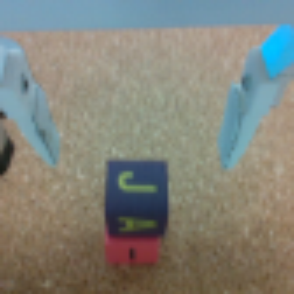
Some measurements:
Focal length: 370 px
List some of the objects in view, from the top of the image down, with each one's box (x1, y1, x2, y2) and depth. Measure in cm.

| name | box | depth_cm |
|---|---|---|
| dark blue letter block | [105, 161, 168, 238] | 20.4 |
| red block | [105, 231, 161, 262] | 23.2 |

